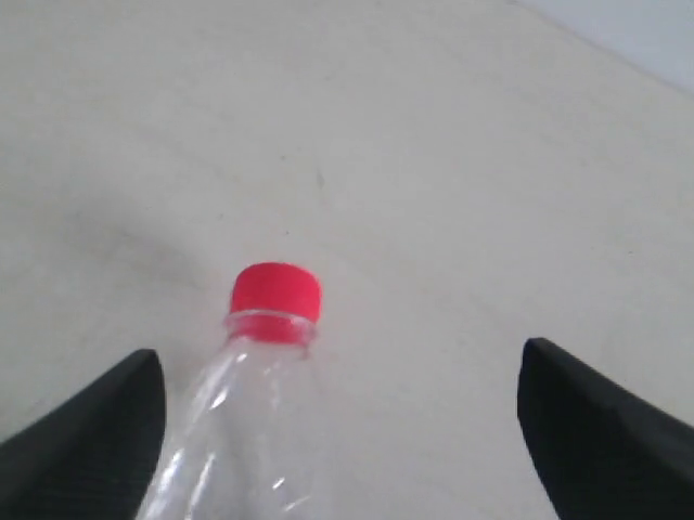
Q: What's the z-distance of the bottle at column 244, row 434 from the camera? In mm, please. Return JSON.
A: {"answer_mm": 201}
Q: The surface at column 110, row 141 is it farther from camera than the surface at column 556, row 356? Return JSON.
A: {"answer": true}
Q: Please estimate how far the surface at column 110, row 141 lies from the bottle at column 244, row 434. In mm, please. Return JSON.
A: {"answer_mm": 147}
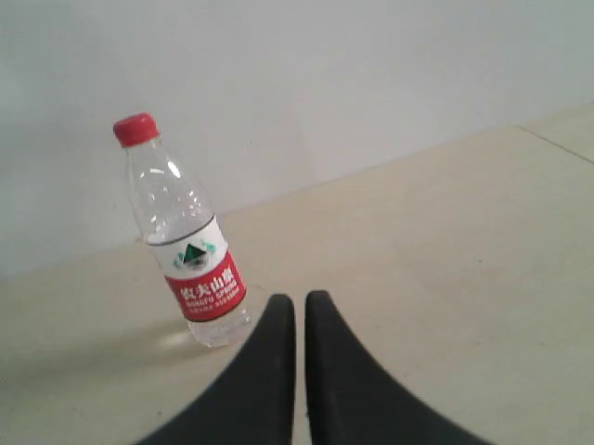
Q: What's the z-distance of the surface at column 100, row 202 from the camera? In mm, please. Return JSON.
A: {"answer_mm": 692}
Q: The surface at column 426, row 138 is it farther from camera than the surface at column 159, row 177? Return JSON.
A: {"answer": true}
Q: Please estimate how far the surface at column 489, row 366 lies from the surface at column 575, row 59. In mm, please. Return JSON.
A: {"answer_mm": 583}
